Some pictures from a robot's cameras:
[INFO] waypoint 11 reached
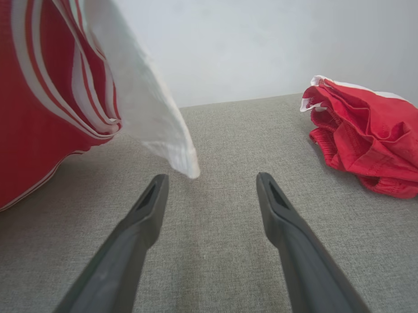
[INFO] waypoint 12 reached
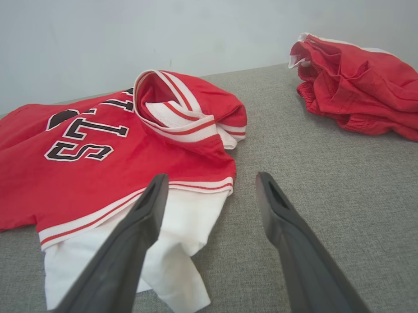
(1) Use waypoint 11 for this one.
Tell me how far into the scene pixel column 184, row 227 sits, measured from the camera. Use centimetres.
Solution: Estimated at 18.5 cm.
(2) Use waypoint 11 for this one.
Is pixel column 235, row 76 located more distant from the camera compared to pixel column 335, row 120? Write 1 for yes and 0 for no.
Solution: 1
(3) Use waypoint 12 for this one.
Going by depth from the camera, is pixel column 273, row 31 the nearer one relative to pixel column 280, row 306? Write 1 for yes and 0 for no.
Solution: 0
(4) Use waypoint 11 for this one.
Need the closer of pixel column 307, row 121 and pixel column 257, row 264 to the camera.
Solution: The nearer one is pixel column 257, row 264.
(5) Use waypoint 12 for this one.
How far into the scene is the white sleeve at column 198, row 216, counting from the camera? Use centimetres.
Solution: Roughly 15.7 cm.
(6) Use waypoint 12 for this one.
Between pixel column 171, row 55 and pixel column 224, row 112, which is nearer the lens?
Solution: It's pixel column 224, row 112.
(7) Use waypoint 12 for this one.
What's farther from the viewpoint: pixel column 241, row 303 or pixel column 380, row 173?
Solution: Pixel column 380, row 173, by depth.
